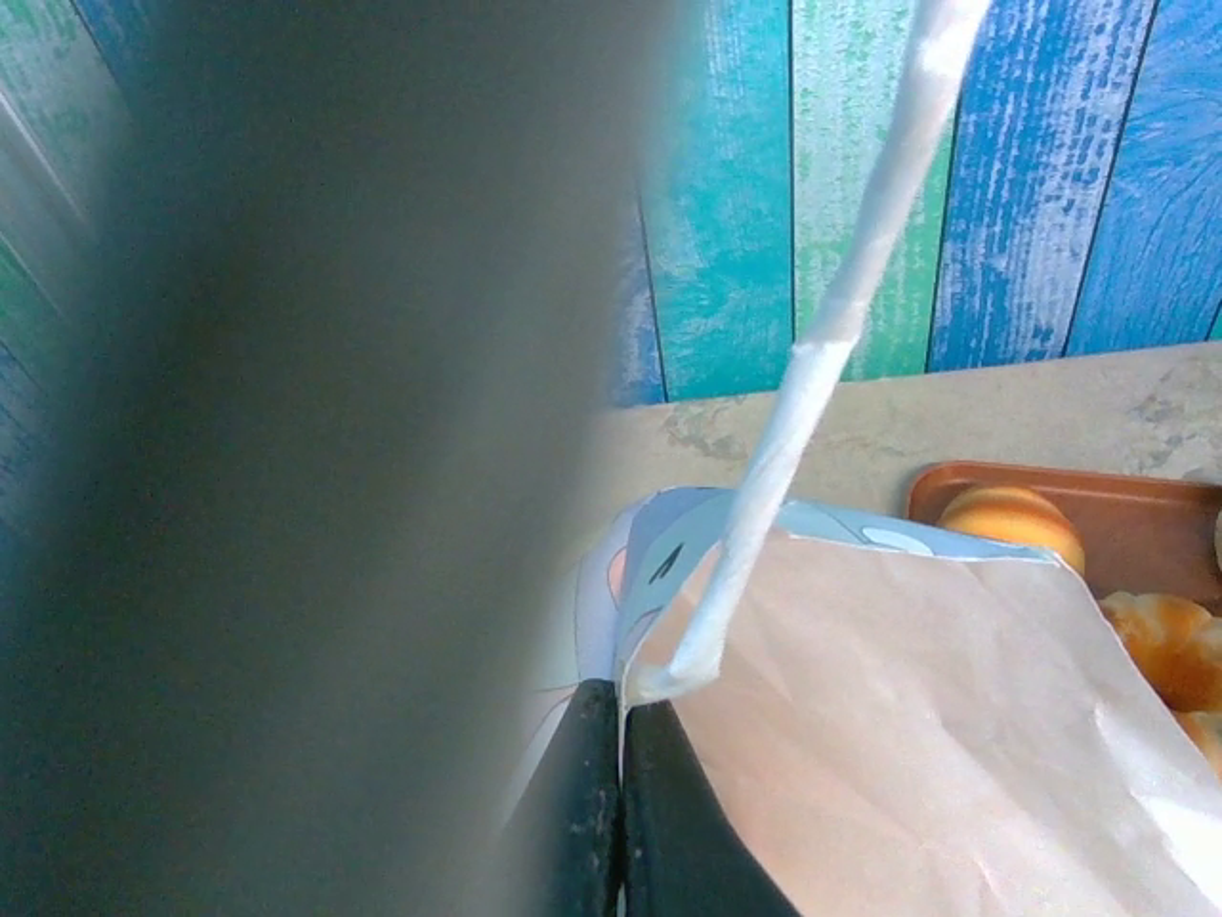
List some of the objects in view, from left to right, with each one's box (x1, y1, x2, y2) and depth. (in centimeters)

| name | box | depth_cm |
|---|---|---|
| brown tray | [907, 460, 1222, 617] | 39.0 |
| golden bread roll | [938, 485, 1085, 575] | 35.9 |
| golden bread roll | [1100, 592, 1222, 713] | 30.2 |

